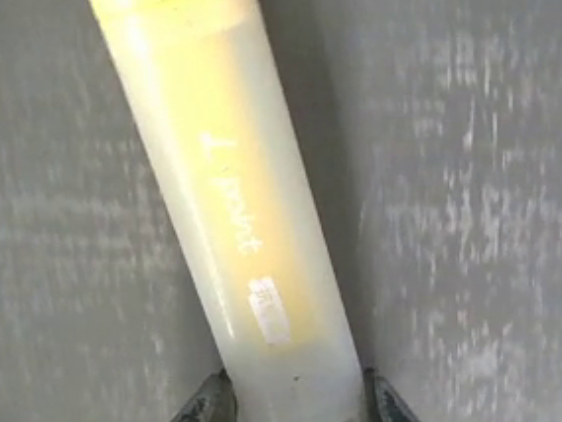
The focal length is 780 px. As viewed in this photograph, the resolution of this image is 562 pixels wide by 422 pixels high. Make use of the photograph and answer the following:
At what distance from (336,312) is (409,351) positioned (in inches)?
0.81

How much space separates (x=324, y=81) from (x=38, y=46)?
4.8 centimetres

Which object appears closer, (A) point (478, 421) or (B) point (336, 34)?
(B) point (336, 34)

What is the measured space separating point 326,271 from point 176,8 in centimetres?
5.0

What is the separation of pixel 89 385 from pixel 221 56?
7.2cm

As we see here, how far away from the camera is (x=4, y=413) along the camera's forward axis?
0.154 metres

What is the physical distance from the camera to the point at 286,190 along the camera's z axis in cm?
12.9

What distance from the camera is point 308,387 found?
140 millimetres

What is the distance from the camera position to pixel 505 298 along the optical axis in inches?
5.74

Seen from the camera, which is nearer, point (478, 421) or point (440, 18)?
point (440, 18)

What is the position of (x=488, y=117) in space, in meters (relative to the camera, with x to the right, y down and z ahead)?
(0.037, -0.016, 0.136)

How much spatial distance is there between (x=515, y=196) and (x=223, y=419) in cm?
6.6

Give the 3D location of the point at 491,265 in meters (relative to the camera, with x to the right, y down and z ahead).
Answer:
(0.040, 0.010, 0.144)

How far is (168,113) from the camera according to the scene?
122 millimetres

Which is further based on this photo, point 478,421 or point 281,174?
point 478,421

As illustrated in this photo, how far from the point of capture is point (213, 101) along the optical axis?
0.122 m

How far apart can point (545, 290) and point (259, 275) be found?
0.056m

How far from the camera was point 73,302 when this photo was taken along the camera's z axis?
0.147 meters

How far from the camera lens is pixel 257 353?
0.136 metres

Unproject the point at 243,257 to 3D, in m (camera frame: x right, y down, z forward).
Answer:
(-0.006, 0.008, 0.130)

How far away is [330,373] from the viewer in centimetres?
14.0
